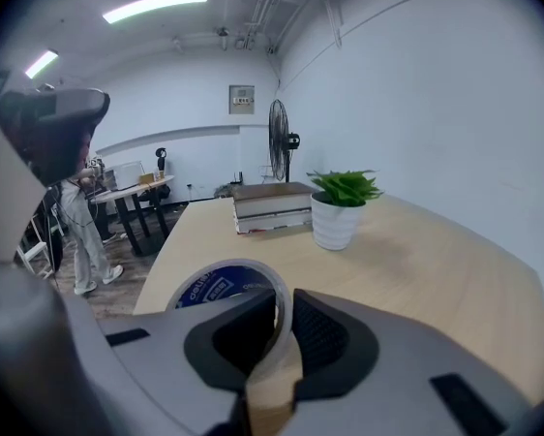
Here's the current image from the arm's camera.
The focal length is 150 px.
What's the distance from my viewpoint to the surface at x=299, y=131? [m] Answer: 1.82 m
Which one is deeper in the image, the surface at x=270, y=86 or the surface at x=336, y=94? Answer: The surface at x=270, y=86
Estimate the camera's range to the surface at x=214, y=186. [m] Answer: 2.87 m
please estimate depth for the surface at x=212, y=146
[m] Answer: 2.55 m
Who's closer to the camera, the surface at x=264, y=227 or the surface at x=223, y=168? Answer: The surface at x=264, y=227
